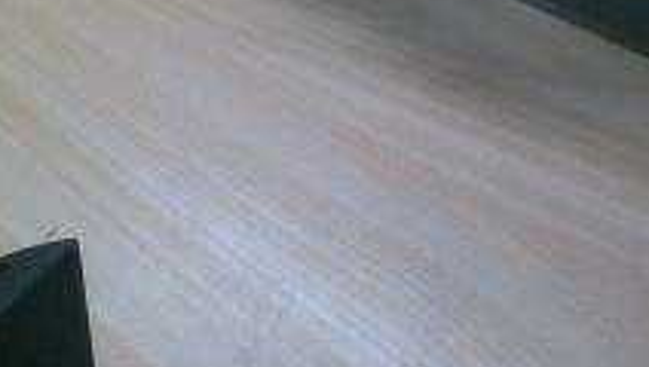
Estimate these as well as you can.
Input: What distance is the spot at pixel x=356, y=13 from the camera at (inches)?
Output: 8.0 inches
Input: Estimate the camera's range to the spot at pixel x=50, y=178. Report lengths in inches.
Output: 6.7 inches
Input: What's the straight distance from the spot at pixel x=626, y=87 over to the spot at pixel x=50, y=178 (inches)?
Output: 5.9 inches
